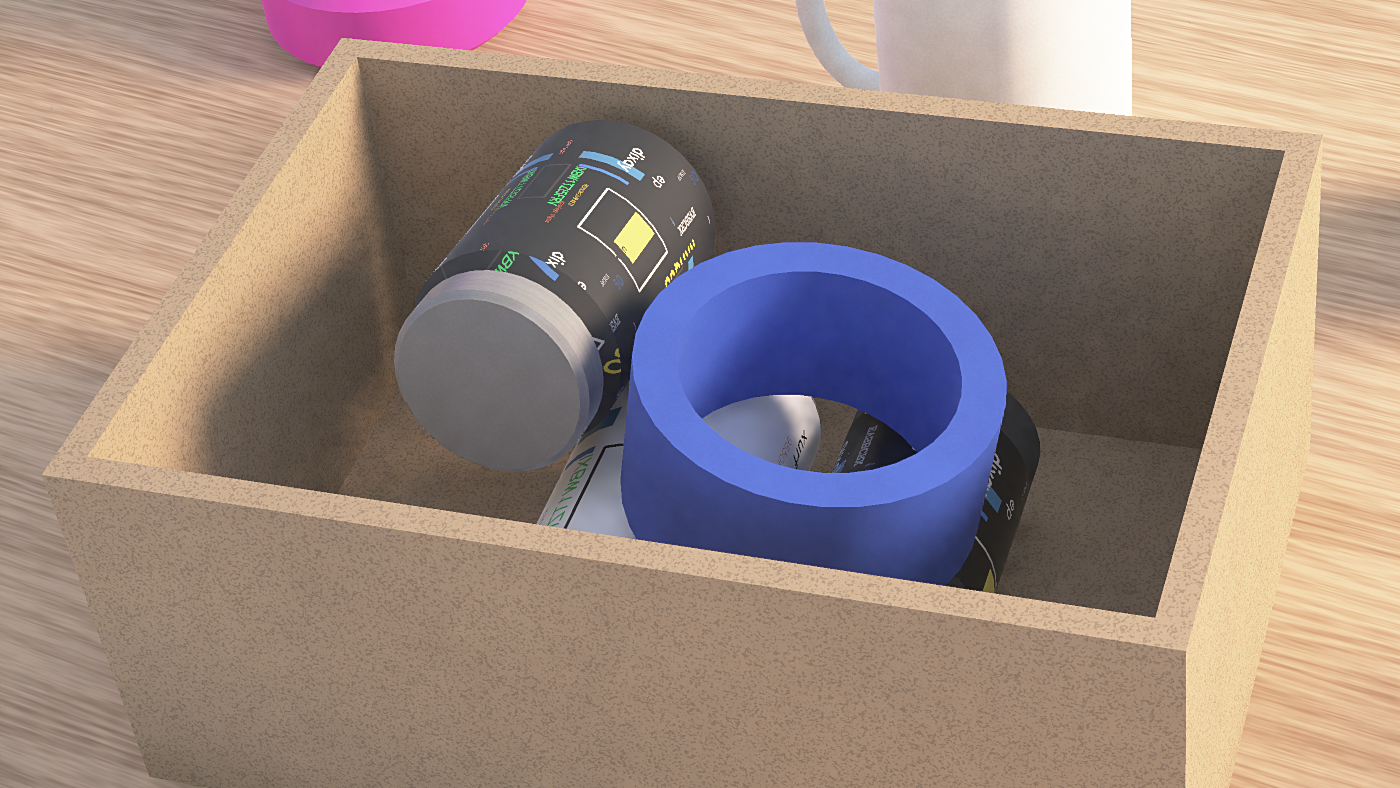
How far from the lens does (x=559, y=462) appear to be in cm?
91.0

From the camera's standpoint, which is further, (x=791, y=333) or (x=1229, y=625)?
(x=791, y=333)

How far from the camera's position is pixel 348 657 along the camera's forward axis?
0.77 m

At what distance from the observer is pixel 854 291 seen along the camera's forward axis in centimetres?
79.5

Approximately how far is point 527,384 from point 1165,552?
0.20m

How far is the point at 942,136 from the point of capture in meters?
0.83

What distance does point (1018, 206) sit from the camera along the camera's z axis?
842mm

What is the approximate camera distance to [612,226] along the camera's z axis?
0.81 meters

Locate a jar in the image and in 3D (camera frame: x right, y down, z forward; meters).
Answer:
(551,295), at (-0.040, -0.027, 0.778)

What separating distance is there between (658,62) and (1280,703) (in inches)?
15.06

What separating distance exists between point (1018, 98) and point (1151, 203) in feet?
0.36

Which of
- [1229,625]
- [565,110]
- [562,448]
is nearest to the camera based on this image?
[1229,625]

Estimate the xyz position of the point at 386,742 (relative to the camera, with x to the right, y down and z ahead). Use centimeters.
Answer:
(-8.5, 9.5, 78.6)

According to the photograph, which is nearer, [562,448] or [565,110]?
[562,448]

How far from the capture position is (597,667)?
736 mm

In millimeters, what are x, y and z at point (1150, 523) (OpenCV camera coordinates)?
(134, 39, 861)

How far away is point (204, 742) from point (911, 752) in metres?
0.21

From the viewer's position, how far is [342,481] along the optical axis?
913 millimetres
